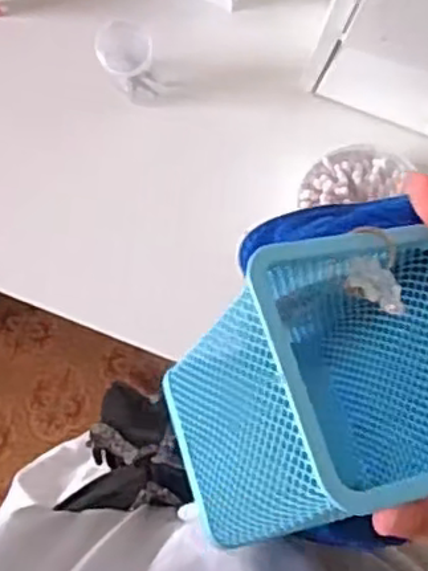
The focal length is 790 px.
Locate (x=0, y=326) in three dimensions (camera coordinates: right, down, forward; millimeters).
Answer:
(-386, 72, 1404)

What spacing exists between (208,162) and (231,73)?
3.17 inches

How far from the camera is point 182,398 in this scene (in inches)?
11.68

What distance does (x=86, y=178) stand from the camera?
724 millimetres

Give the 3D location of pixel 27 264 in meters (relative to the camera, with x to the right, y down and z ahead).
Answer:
(-0.174, -0.021, 0.718)

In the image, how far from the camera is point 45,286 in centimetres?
71.0

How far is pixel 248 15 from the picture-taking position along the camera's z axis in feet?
2.159

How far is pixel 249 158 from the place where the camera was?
0.698m

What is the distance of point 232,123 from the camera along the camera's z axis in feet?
2.272

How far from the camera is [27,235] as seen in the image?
72.7cm

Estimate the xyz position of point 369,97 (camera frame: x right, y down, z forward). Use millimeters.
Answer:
(123, -151, 627)

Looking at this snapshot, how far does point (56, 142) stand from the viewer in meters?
0.726

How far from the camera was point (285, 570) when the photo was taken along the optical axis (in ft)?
1.074
